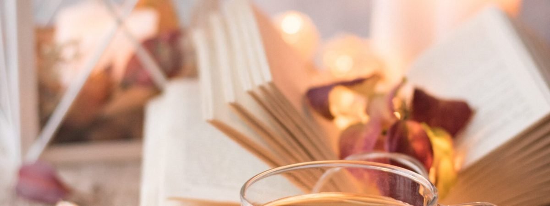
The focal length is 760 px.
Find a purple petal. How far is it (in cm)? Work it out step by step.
Location: (322, 96)
Opposite edges: (311, 105), (367, 78)
Size in the image = √((367 - 311)² + (105 - 78)²) = 62 px
Physical size ≈ 3.8 cm
Distance = focal length × physical size / size in the image = 760 × 3.8 / 62 = 46.6 cm
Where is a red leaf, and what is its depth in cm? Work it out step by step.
Location: (440, 112)
Opposite edges: (412, 104), (468, 120)
Size in the image = √((468 - 412)² + (120 - 104)²) = 58 px
Physical size ≈ 3.4 cm
Distance = focal length × physical size / size in the image = 760 × 3.4 / 58 = 44.6 cm
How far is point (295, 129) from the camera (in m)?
0.404
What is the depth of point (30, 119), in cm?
58.5
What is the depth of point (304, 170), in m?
0.340
